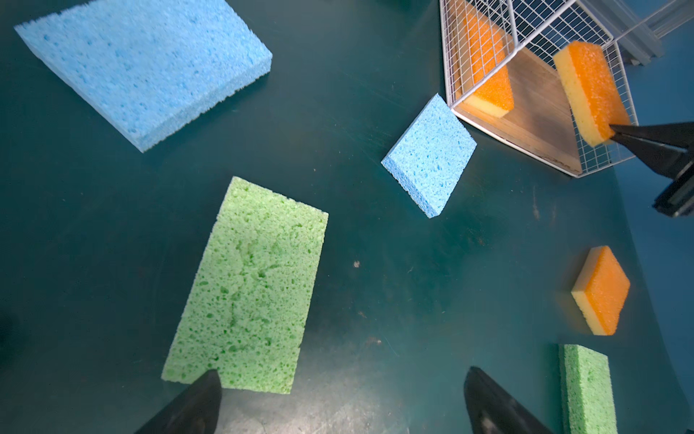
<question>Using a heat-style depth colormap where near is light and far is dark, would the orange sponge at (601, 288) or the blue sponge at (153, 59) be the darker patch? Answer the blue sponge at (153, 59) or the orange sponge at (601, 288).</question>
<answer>The orange sponge</answer>
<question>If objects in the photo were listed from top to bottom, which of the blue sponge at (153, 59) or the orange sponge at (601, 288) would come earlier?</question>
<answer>The blue sponge</answer>
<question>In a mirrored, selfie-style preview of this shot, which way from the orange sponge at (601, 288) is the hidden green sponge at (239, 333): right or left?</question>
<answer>Right</answer>
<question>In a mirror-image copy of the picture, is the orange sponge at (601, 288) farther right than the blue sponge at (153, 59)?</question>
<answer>No</answer>
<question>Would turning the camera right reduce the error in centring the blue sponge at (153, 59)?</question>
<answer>No</answer>
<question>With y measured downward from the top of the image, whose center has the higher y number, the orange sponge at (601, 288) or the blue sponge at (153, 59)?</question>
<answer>The orange sponge</answer>
